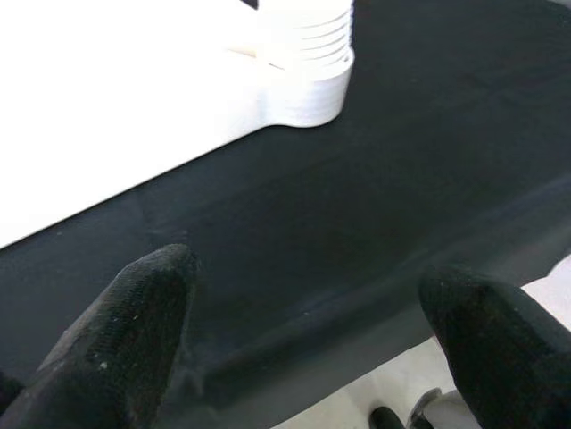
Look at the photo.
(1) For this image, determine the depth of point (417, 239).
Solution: 7.5 inches.
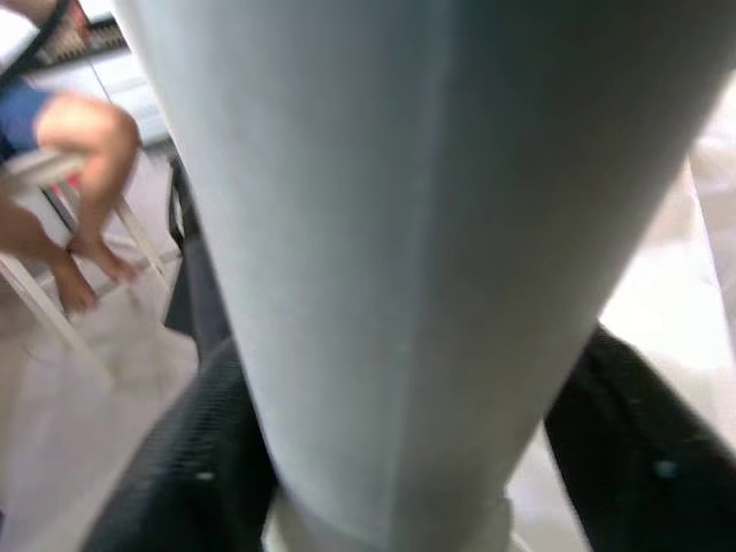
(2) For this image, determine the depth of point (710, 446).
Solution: 2.3 inches.
